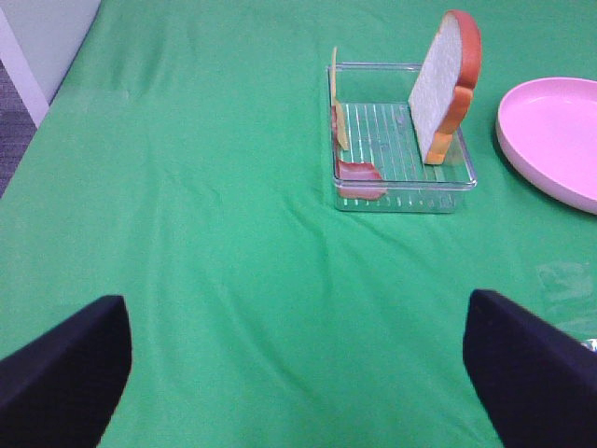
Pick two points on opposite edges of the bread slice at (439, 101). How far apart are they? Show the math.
Physical size ≈ 13.8 cm
Edge pixels: (420, 148), (473, 19)
Size in pixels = √((473 − 420)² + (148 − 19)²) = 139 px
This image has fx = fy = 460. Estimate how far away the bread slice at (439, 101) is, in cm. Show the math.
Depth = focal length × physical size ÷ size in pixels = 460 × 13.8 ÷ 139 = 45.7 cm
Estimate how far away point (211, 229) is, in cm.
44.4
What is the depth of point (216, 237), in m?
0.438
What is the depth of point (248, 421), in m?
0.336
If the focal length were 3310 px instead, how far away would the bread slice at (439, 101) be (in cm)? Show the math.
Depth = focal length × physical size ÷ size in pixels = 3310 × 13.8 ÷ 139 = 328.6 cm
